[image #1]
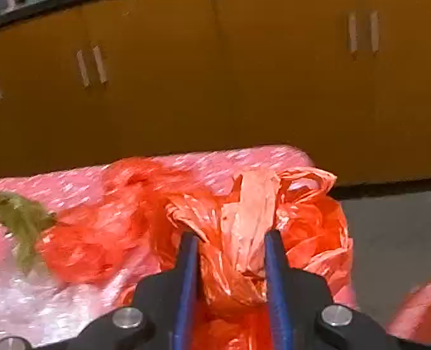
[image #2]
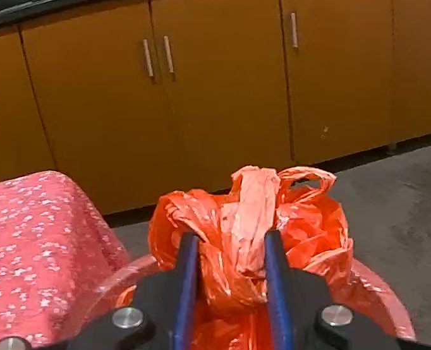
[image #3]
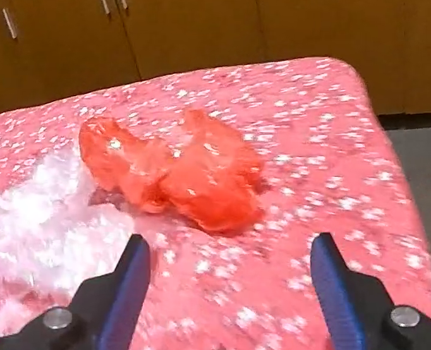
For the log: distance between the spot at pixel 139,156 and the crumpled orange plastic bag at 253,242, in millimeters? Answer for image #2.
1091

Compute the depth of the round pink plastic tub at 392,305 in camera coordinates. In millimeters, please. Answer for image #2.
276

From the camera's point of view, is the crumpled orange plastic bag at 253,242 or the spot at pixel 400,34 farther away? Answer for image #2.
spot at pixel 400,34

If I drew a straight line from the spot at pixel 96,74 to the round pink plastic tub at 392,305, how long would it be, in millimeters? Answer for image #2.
981

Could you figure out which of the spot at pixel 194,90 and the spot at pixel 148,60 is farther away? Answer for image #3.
spot at pixel 148,60

